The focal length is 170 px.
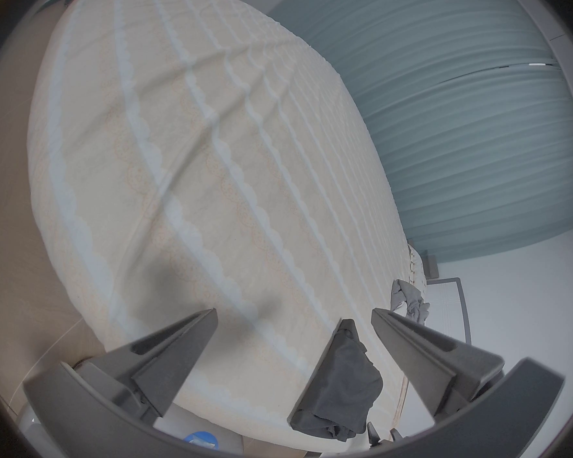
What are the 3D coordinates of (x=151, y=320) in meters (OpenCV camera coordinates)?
(-0.094, 0.063, 0.089)

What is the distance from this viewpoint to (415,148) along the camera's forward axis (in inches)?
44.59

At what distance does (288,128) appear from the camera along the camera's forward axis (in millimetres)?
255

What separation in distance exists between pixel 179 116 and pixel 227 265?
0.498 feet

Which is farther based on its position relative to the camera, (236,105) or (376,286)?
(376,286)

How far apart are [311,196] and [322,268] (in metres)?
0.112

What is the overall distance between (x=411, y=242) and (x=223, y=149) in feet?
6.396

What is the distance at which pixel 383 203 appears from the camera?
71.7 cm

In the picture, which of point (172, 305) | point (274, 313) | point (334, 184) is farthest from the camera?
point (334, 184)

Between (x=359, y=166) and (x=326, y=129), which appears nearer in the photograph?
(x=326, y=129)

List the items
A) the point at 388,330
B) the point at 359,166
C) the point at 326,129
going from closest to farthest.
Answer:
the point at 388,330, the point at 326,129, the point at 359,166

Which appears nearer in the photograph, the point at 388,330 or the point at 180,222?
the point at 388,330

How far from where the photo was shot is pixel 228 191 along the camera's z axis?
158 millimetres

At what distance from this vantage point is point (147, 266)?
3.80 inches

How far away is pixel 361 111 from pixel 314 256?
1.589 meters

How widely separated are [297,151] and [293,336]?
0.878 feet

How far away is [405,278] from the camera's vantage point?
86.2 cm

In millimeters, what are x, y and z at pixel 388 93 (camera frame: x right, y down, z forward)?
(844, -1145, 1023)

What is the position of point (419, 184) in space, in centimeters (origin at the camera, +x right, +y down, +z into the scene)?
(120.4, -41.0, 123.9)

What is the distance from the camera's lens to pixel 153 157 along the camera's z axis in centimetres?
11.0

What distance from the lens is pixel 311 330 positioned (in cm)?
20.3

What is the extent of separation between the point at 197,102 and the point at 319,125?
0.292m

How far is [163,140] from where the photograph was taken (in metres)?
0.117
